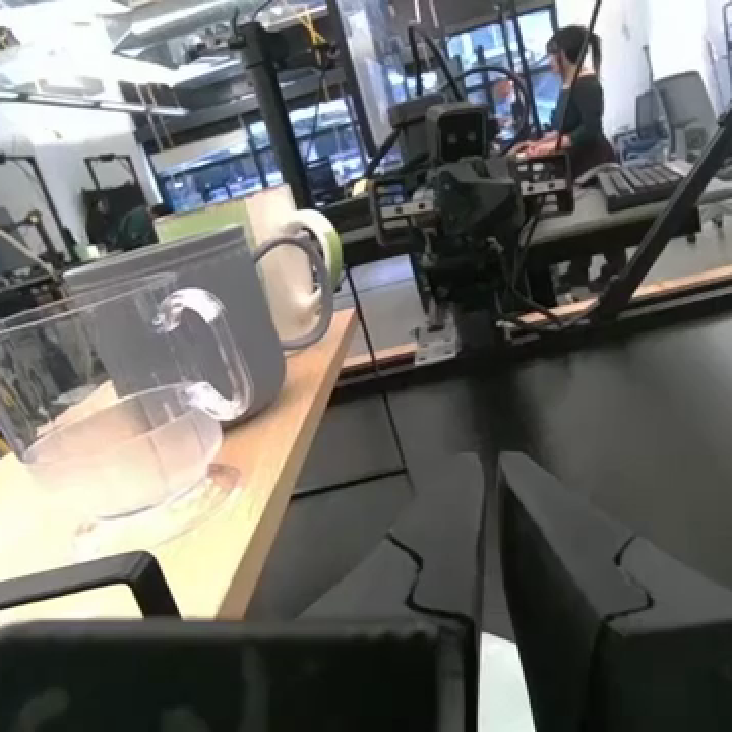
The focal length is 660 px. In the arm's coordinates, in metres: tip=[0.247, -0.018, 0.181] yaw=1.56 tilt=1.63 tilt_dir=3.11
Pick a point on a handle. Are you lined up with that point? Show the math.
Handle: pixel (192, 297)
Where the gripper would land if lowered vertically: below the image
Error right in the image ≈ -0.082 m
Error up in the image ≈ 0.112 m
Image right, in the arm's axes = (cos(yaw), sin(yaw)) = (cos(1.56), sin(1.56)) = (0.011, 1.000)
Image up, in the arm's axes = (-sin(yaw), cos(yaw)) = (-1.000, 0.011)
Move = error right · image right + error up · image up = -0.082 · (0.011, 1.000) + 0.112 · (-1.000, 0.011) = (-0.113, -0.081) m
New position = tip + move = (0.247, -0.018) + (-0.113, -0.081) = (0.134, -0.099) m
Length of the move = √((-0.113)² + (-0.081)²) = 0.139 m
Lined up (within 0.02 m)? 0.139 ≥ 0.02, so no
